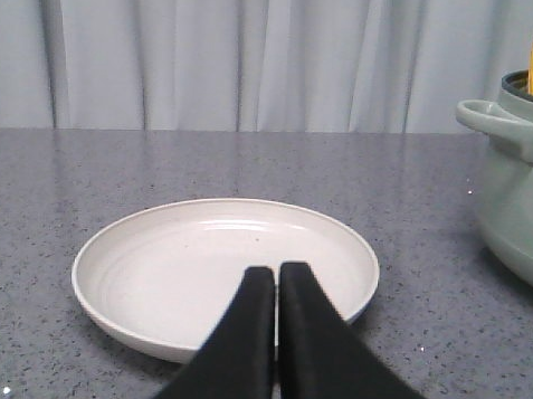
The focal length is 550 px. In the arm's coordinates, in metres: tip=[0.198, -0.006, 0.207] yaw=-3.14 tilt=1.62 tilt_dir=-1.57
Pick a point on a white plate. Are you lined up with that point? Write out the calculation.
White plate: pixel (154, 254)
Spot straight below the gripper: below the picture
Gap right in the picture ~ -0.079 m
Gap up in the picture ~ 0.256 m
Picture right, in the arm's axes = (cos(yaw), sin(yaw)) = (cos(-3.14), sin(-3.14)) = (-1.000, -0.002)
Picture up, in the arm's axes = (-sin(yaw), cos(yaw)) = (0.002, -1.000)
Move = gap right * picture right + gap up * picture up = -0.079 * (-1.000, -0.002) + 0.256 * (0.002, -1.000) = (0.080, -0.256) m
New position = tip + move = (0.198, -0.006) + (0.080, -0.256) = (0.278, -0.262) m
Length of the move = sqrt(0.080**2 + (-0.256)**2) = 0.268 m
Lined up (within 0.02 m)? 0.268 >= 0.02, so no
